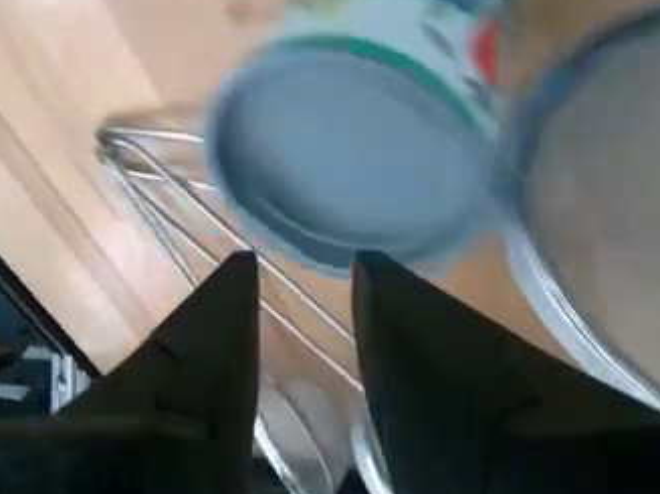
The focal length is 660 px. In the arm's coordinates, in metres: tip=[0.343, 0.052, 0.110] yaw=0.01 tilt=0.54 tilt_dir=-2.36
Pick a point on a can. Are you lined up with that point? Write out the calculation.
Can: pixel (364, 113)
Spot straight below the gripper: (362, 170)
Error right in the image ≈ -0.002 m
Error up in the image ≈ 0.013 m
Image right, in the arm's axes = (cos(yaw), sin(yaw)) = (cos(0.01), sin(0.01)) = (1.000, 0.010)
Image up, in the arm's axes = (-sin(yaw), cos(yaw)) = (-0.010, 1.000)
Move = error right × image right + error up × image up = -0.002 × (1.000, 0.010) + 0.013 × (-0.010, 1.000) = (-0.002, 0.013) m
Goal = tip + move = (0.343, 0.052) + (-0.002, 0.013) = (0.341, 0.065) m
Distance to move = √((-0.002)² + 0.013²) = 0.013 m
Lined up (within 0.02 m)? 0.013 < 0.02, so yes
